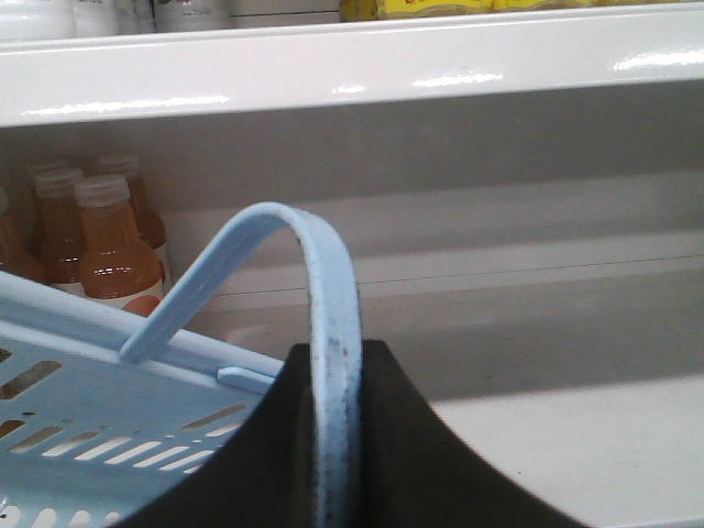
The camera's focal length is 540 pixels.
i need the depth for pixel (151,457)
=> It's roughly 0.252 m from the lens.
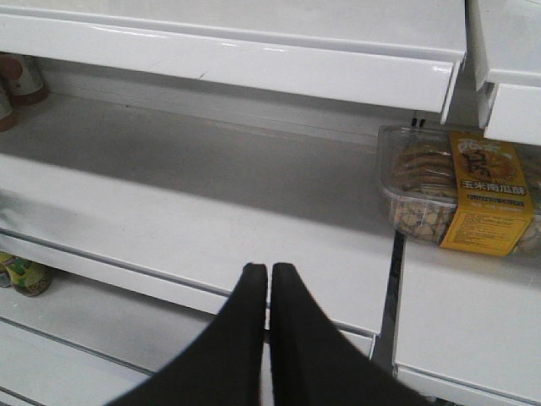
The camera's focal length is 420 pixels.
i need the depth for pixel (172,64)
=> It's roughly 0.294 m from the lens.
